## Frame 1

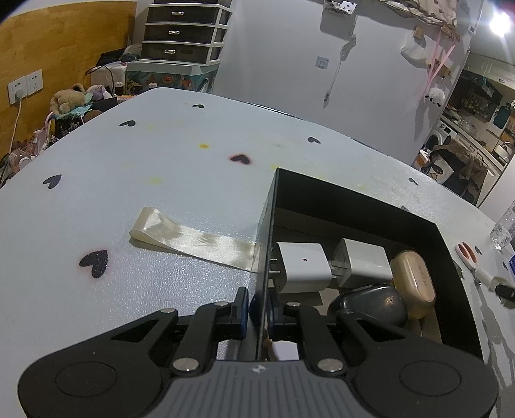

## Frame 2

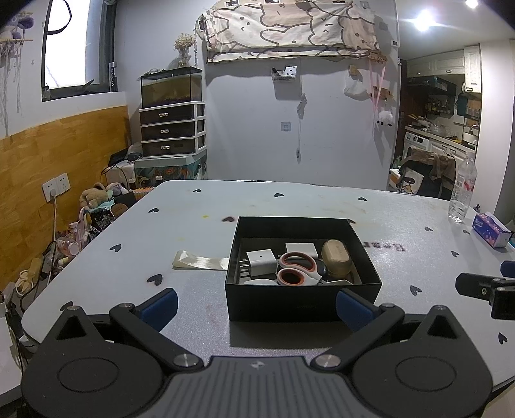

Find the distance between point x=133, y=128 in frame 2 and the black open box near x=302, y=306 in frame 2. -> 1.586 m
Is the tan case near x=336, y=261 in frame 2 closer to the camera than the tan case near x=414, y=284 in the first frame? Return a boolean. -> False
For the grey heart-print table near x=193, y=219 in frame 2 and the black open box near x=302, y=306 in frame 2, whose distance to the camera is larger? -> The grey heart-print table
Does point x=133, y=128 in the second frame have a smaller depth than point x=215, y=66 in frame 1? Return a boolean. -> False
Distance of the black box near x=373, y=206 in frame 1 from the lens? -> 0.230 m
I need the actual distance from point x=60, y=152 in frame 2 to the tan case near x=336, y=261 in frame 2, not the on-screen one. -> 1.229 m
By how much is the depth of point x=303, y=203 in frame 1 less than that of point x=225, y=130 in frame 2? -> 1.086 m
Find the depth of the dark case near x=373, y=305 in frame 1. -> 0.171 m
